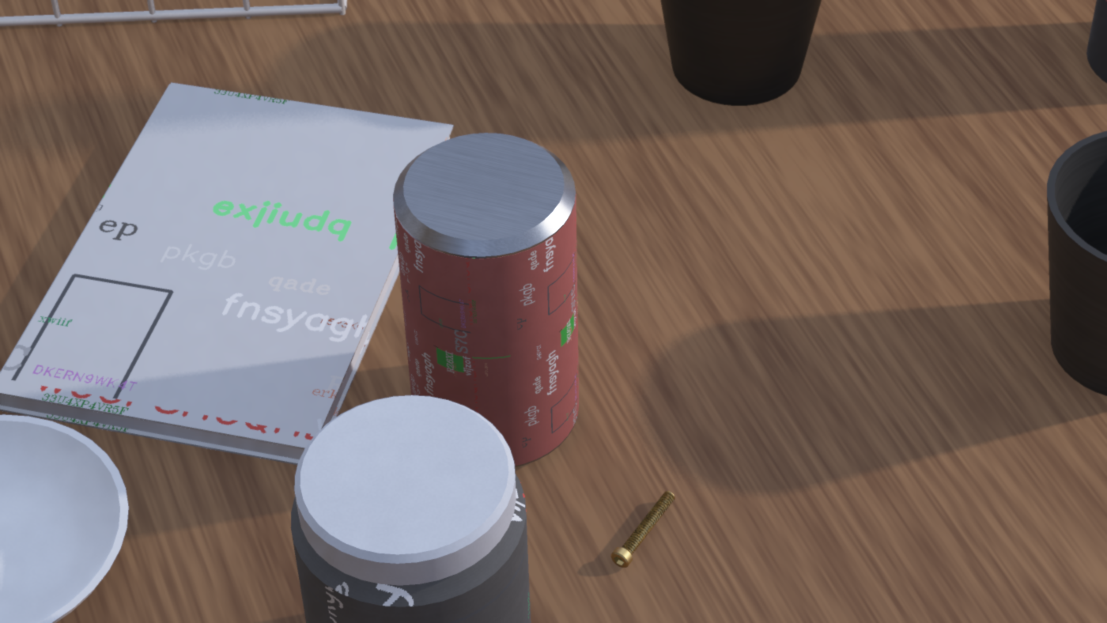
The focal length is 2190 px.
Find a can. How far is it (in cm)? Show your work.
Pixel: (493, 285)
Edges: (402, 301), (576, 298)
Size in pixels = √((576 − 402)² + (301 − 298)²) = 174 px
Actual size ≈ 6.4 cm
Depth = focal length × actual size ÷ size in pixels = 2190 × 6.4 ÷ 174 = 80.6 cm
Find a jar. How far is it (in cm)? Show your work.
Pixel: (410, 518)
Edges: (292, 509), (525, 509)
Size in pixels = 525 − 292 = 233 px
Actual size ≈ 7.6 cm
Depth = focal length × actual size ÷ size in pixels = 2190 × 7.6 ÷ 233 = 71.4 cm
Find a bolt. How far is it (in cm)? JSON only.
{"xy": [641, 531], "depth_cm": 82.2}
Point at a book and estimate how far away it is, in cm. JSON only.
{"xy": [224, 276], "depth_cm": 91.6}
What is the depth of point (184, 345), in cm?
88.7
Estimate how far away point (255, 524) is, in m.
0.835
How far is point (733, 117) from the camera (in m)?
1.000
